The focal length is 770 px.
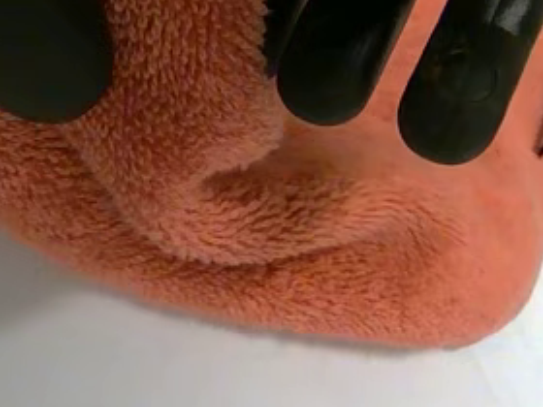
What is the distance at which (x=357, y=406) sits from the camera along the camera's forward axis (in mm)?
187

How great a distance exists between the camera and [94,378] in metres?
0.145

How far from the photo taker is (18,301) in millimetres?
140

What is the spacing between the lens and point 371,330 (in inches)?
7.37

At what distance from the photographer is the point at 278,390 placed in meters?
0.173

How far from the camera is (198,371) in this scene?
161mm

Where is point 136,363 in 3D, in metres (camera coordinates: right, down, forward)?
(-0.027, 0.031, 0.152)

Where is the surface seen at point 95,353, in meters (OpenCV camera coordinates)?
(-0.034, 0.029, 0.147)

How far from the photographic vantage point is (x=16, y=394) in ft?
0.442

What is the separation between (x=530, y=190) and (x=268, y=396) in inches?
5.19

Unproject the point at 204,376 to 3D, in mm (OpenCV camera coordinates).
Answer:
(-14, 36, 161)

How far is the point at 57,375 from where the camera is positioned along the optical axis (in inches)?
5.54

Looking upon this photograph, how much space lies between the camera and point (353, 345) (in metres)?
0.192
